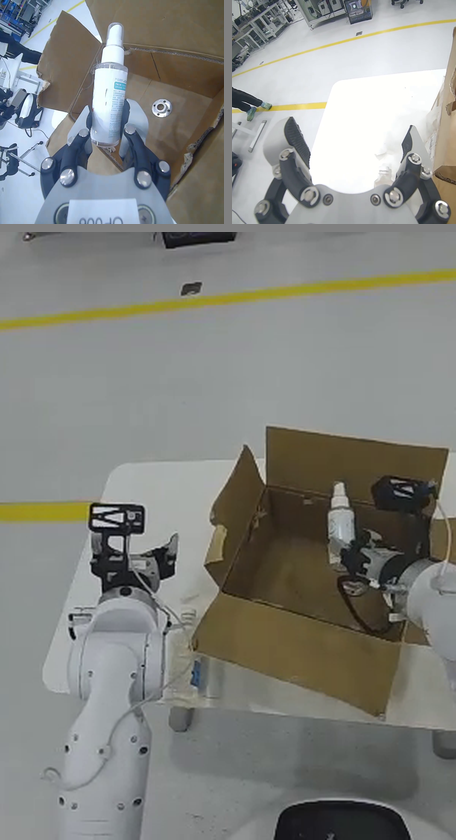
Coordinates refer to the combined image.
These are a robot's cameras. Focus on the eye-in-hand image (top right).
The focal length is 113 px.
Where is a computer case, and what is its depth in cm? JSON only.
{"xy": [357, 6], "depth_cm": 206.2}
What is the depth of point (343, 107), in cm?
51.6
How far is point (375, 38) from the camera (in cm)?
180.0
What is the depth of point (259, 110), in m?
1.794
